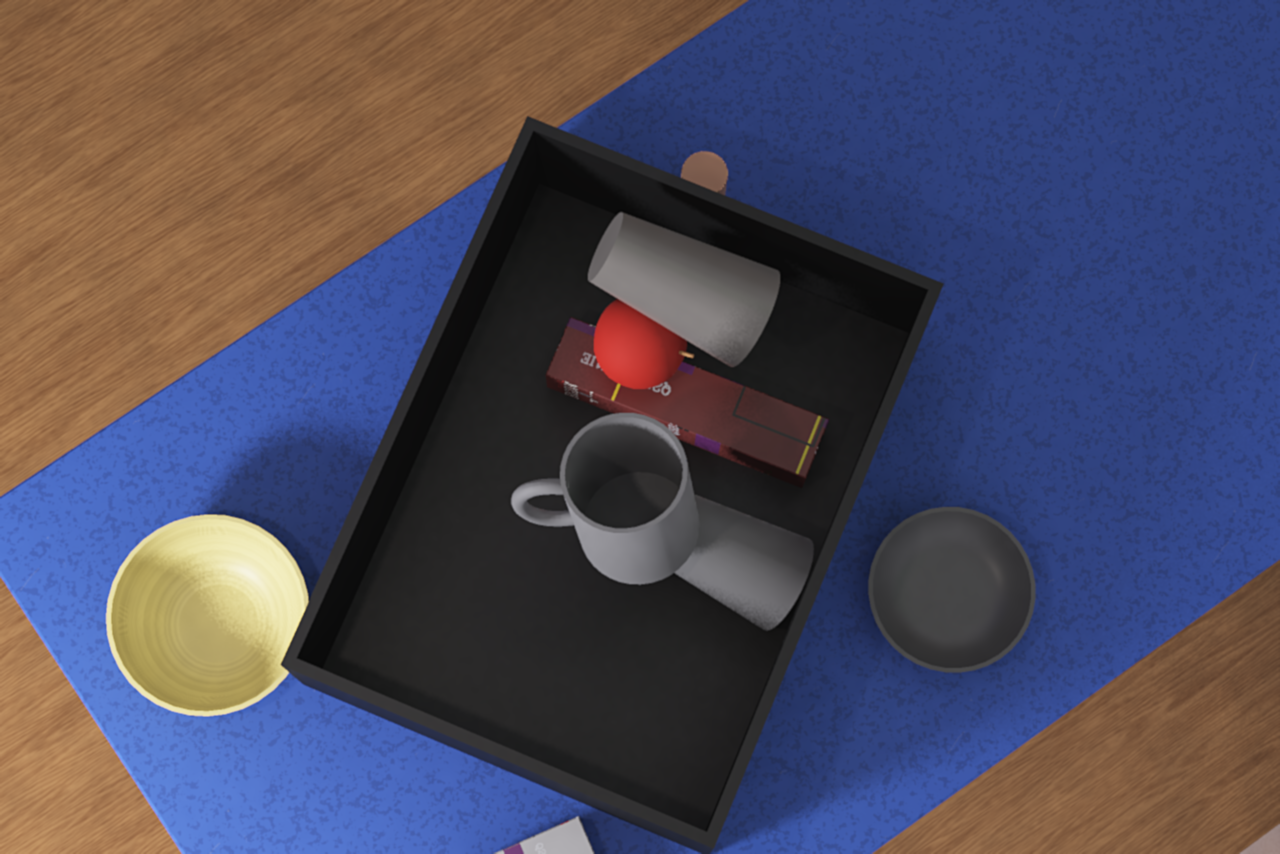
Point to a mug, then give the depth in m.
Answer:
(623, 493), 1.646 m

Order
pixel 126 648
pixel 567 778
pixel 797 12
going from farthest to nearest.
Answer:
pixel 797 12, pixel 126 648, pixel 567 778

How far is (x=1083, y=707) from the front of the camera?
7.876ft

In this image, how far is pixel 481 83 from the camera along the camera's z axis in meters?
2.528

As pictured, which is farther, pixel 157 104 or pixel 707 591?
pixel 157 104

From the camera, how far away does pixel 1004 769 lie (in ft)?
7.834

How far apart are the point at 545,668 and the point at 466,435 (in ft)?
0.567

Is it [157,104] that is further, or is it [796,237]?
[157,104]

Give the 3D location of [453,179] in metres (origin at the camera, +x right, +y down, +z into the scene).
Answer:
(-0.188, -0.249, 2.507)

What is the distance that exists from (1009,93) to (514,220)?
373 millimetres

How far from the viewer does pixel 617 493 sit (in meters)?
1.646

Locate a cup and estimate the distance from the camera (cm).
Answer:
[686, 286], 161.0 cm

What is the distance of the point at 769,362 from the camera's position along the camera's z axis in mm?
1755

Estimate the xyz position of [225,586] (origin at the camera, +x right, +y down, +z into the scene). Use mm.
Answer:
(-286, 110, 1718)

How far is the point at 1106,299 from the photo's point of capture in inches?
69.64

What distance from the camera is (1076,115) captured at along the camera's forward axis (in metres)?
1.797

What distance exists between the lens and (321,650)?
5.490ft

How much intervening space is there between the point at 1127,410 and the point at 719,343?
0.320 m

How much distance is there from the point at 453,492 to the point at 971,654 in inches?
14.75
